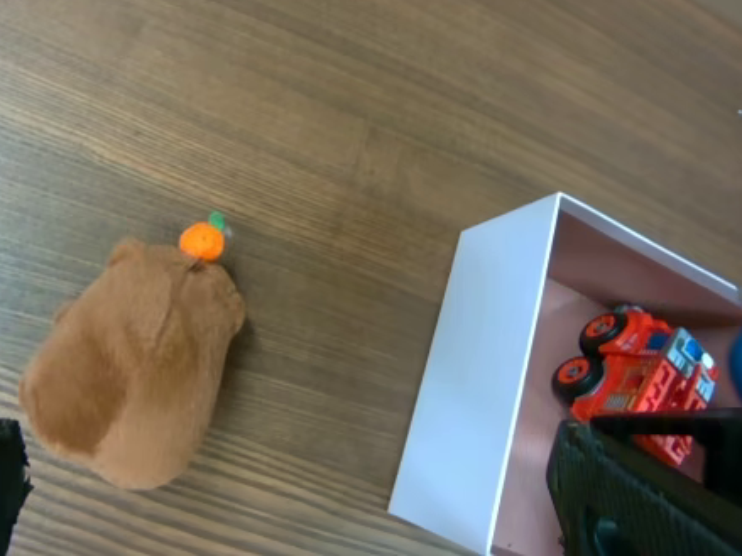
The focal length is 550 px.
What's the camera's distance to the brown plush at pixel (117, 387)? [metres] Answer in JSON. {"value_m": 0.219}
What's the grasp width for the brown plush at pixel (117, 387)? [metres] Answer in JSON. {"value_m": 0.076}
